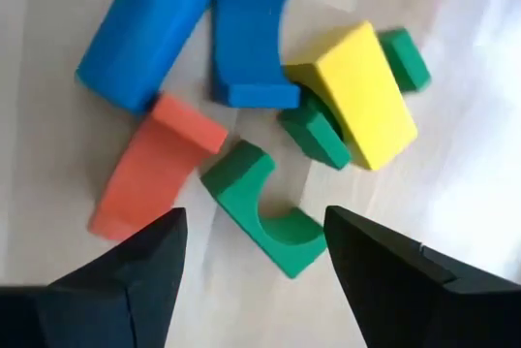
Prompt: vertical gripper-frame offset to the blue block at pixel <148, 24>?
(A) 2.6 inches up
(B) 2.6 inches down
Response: A

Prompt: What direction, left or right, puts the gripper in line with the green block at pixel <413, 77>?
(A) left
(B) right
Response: B

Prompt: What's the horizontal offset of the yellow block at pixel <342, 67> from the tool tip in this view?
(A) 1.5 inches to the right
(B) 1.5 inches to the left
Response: A

